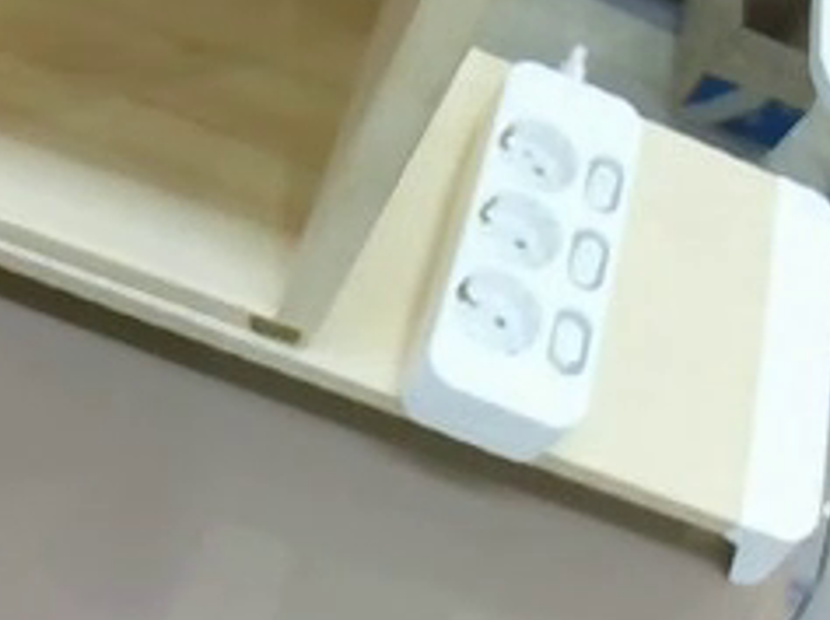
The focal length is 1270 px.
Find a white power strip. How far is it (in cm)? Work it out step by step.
Position in the image: (520, 313)
Edges: (460, 226), (613, 276)
Span in pixels = sqrt((613 - 460)^2 + (276 - 226)^2) = 161 px
Actual span: about 7.0 cm
Distance from the camera = focal length * actual span / span in pixels = 1270 * 7.0 / 161 = 55.2 cm
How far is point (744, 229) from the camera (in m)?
0.612
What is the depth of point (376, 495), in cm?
55.6
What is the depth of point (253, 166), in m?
0.529
